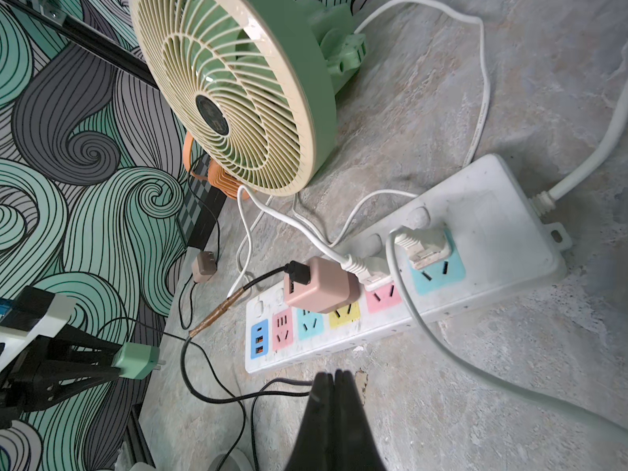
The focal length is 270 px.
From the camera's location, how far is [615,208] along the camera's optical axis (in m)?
0.137

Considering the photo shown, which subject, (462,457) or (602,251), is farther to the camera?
(462,457)

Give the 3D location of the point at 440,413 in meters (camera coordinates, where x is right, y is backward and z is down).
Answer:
(0.086, -0.177, 0.113)

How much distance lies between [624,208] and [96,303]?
83.1 centimetres

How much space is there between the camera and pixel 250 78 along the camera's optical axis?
9.26 inches

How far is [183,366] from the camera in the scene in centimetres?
49.7

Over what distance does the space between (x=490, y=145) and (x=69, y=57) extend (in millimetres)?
828

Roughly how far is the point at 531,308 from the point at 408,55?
26.9 centimetres

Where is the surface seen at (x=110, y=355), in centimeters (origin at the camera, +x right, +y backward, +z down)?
(-27.8, -38.3, 15.3)

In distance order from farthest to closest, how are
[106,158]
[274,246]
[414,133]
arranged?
1. [106,158]
2. [274,246]
3. [414,133]

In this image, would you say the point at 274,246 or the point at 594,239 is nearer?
the point at 594,239

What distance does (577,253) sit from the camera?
14.5 centimetres

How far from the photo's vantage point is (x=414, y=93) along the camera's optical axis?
26.8cm

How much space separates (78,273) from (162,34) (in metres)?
0.556

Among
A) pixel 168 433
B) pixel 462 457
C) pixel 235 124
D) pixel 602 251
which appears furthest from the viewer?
pixel 168 433

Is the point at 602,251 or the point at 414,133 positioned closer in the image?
the point at 602,251

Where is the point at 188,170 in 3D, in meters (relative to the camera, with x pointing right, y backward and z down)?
(-0.210, -0.462, -0.104)

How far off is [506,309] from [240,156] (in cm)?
29.4

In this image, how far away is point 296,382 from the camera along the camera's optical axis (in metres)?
0.284

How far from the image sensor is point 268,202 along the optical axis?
0.430 meters

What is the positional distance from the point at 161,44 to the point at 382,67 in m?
0.242

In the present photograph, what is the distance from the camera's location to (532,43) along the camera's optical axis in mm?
191

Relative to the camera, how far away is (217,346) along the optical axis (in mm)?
436
